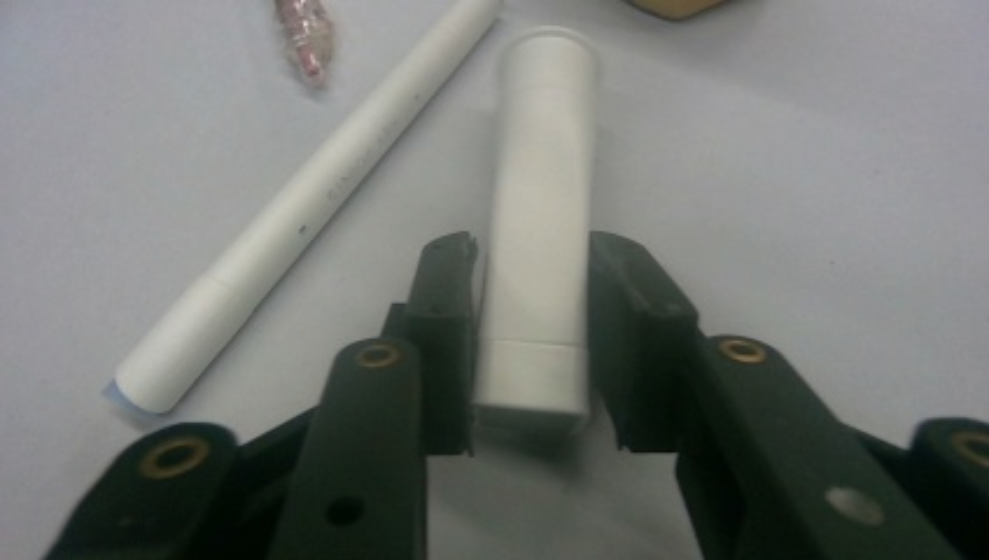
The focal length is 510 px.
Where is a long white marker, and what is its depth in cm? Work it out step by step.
Pixel: (316, 194)
Opposite edges: (290, 180), (330, 215)
Size in the image = √((330 − 290)² + (215 − 180)²) = 53 px
True size ≈ 1.2 cm
Distance from the camera = focal length × true size / size in the image = 510 × 1.2 / 53 = 11.5 cm
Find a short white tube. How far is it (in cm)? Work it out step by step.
Pixel: (542, 150)
Opposite edges: (492, 234), (589, 236)
Size in the image = √((589 − 492)² + (236 − 234)²) = 97 px
True size ≈ 1.8 cm
Distance from the camera = focal length × true size / size in the image = 510 × 1.8 / 97 = 9.5 cm
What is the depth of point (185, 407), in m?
0.10
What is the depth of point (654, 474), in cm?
9.3
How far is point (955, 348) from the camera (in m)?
0.10
